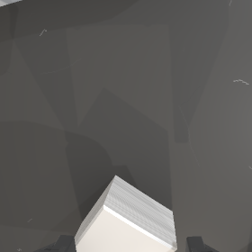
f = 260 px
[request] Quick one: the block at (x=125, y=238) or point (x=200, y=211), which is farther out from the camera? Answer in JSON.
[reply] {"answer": "point (x=200, y=211)"}
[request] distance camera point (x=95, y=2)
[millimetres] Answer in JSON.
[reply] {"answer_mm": 132}
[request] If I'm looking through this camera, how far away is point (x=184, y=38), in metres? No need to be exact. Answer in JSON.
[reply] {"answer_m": 0.13}
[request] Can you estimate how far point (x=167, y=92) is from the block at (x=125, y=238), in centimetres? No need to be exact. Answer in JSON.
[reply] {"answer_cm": 8}
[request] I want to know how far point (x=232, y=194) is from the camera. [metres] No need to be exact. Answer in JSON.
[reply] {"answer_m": 0.14}
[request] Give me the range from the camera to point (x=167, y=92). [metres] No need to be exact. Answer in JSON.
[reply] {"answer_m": 0.14}
